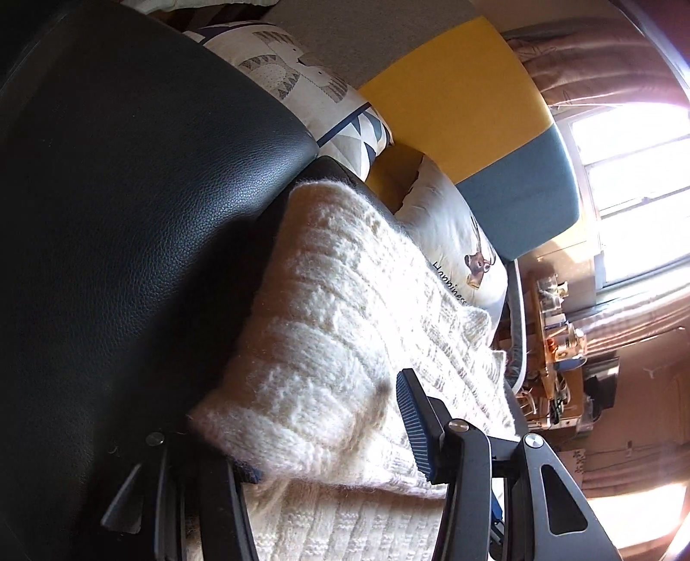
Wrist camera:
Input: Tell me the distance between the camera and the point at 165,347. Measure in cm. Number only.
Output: 9.6
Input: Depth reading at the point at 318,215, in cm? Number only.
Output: 11.5
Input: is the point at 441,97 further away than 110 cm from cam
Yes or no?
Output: no
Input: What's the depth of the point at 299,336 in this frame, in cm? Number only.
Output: 9.4
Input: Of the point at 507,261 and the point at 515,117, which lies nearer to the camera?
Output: point at 515,117
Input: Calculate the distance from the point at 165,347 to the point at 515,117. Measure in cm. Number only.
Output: 82.1
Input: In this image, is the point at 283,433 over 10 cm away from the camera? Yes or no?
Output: no
